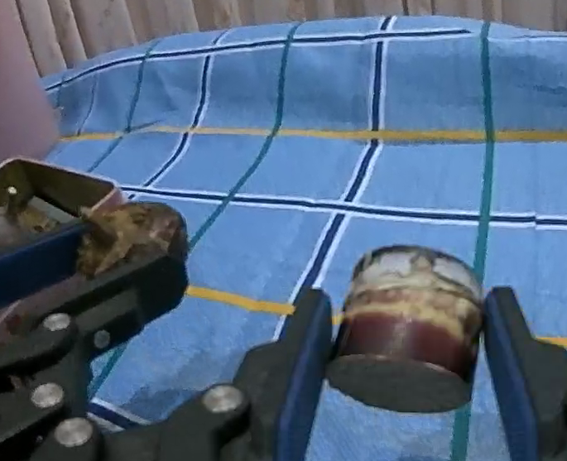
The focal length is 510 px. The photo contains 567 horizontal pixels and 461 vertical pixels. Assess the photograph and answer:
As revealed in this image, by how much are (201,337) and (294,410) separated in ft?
0.50

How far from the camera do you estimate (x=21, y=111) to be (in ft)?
1.45

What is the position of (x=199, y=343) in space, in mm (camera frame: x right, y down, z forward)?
(-39, 51, 227)

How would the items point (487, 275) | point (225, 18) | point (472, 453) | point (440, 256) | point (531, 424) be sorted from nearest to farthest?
point (531, 424), point (440, 256), point (472, 453), point (487, 275), point (225, 18)

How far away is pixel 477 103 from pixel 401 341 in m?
0.25

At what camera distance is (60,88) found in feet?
1.74

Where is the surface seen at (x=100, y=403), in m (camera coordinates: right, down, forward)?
(-0.084, 0.077, 0.208)

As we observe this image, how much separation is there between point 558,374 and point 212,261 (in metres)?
0.21

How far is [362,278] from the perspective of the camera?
0.384ft

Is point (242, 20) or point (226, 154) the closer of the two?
point (226, 154)

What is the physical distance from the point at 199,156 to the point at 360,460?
0.27 meters

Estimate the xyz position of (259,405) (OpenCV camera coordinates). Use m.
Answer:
(-0.005, 0.029, 0.082)

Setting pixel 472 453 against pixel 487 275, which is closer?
pixel 472 453

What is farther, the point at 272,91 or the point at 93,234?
the point at 272,91

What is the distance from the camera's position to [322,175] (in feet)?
1.04

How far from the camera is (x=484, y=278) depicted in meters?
0.21

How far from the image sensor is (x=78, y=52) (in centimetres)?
99.0

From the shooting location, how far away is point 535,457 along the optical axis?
0.211ft

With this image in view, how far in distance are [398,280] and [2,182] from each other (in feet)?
1.10

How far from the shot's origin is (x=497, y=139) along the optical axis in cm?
29.7

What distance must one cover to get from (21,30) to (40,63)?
57.6 centimetres

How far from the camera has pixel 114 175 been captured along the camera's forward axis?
15.28 inches

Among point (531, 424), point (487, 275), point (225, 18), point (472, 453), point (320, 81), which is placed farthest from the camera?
point (225, 18)
